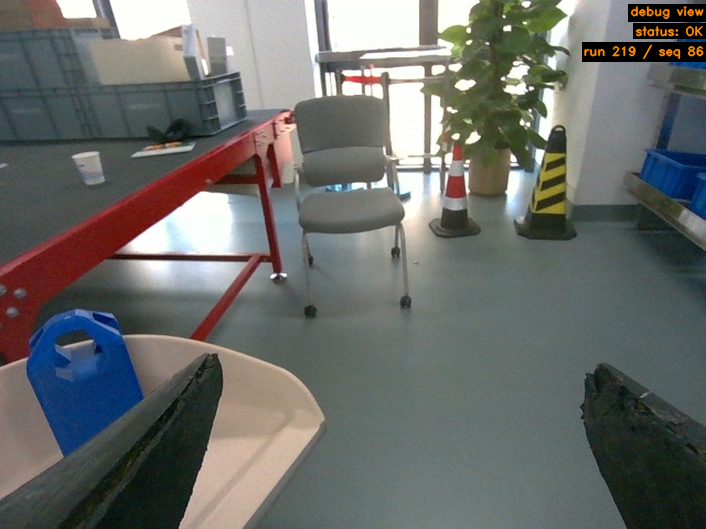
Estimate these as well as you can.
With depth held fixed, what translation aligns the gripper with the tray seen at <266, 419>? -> 6.9 cm to the left and 14.7 cm down.
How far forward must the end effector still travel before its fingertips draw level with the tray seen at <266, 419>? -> Approx. 11.5 cm.
